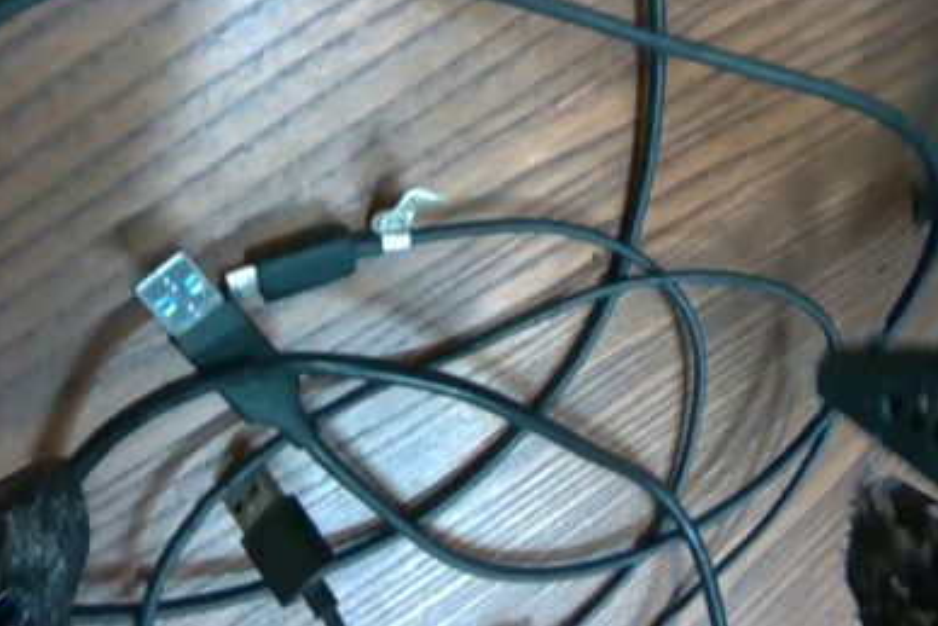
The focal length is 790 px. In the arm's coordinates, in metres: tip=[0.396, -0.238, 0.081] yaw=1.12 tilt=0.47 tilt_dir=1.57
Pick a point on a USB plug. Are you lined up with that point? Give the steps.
USB plug: at (189, 300)
Going straight down, the gripper lands at: (308, 289)
Gap right in the picture ≈ -0.026 m
Gap up in the picture ≈ 0.005 m
Picture right, in the arm's axes = (cos(yaw), sin(yaw)) = (cos(1.12), sin(1.12)) = (0.436, 0.900)
Picture up, in the arm's axes = (-sin(yaw), cos(yaw)) = (-0.900, 0.436)
Move = gap right × picture right + gap up × picture up = -0.026 × (0.436, 0.900) + 0.005 × (-0.900, 0.436) = (-0.016, -0.021) m
New position = tip + move = (0.396, -0.238) + (-0.016, -0.021) = (0.380, -0.259) m
Length of the move = √((-0.016)² + (-0.021)²) = 0.026 m
Lined up (within 0.02 m)? 0.026 ≥ 0.02, so no
